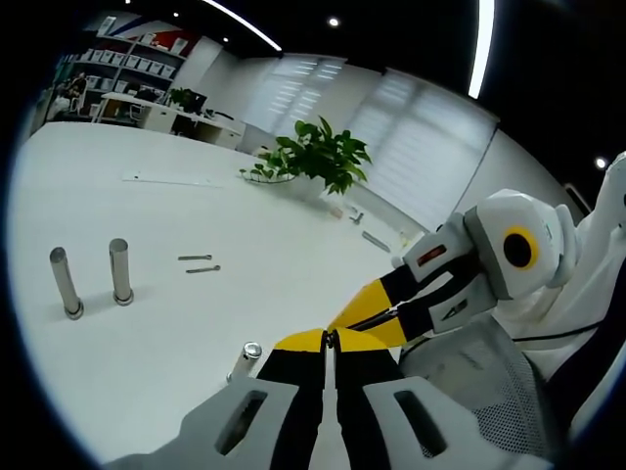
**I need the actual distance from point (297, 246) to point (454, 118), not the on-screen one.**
About 2.723 metres.

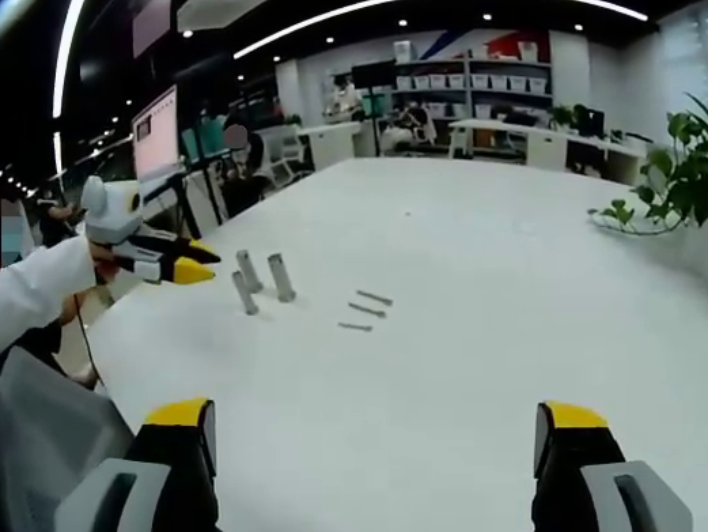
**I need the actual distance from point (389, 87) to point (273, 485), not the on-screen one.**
About 6.196 metres.

